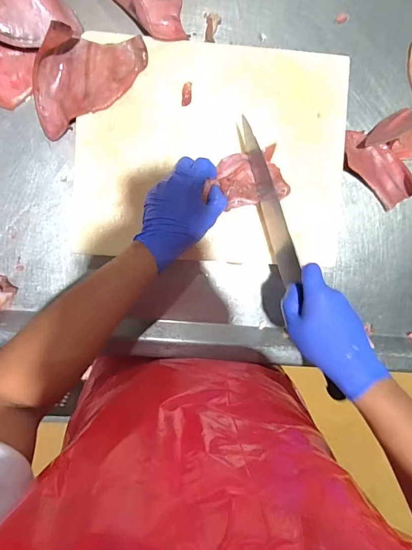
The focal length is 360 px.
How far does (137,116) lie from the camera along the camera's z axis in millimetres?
470

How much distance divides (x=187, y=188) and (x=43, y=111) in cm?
23.4

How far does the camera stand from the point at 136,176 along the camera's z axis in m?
0.48

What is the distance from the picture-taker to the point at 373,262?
56.0 cm

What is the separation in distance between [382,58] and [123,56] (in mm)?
382

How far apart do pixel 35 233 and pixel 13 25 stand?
0.27 meters

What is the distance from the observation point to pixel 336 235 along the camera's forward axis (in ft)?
1.80

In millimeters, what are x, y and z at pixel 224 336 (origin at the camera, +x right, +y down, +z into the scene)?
(26, 88, 538)

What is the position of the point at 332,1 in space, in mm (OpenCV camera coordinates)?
(186, -402, 504)

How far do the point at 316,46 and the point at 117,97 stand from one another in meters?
0.30

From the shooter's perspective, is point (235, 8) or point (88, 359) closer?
point (88, 359)

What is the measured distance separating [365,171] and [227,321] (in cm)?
30.2

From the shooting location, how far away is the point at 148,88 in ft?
1.53

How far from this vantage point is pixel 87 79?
44.8 centimetres

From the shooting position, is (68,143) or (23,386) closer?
(23,386)

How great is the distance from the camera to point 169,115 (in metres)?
0.48

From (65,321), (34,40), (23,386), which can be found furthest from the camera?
(34,40)

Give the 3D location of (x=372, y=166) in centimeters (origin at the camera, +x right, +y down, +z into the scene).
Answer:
(24.5, -16.2, 53.2)

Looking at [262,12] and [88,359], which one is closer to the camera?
[88,359]

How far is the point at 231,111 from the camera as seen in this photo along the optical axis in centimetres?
48.3

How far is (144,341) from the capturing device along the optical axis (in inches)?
20.19

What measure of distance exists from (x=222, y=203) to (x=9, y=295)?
31.4 cm

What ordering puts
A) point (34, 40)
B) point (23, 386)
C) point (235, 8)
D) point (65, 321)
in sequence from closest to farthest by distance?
point (23, 386) → point (65, 321) → point (34, 40) → point (235, 8)
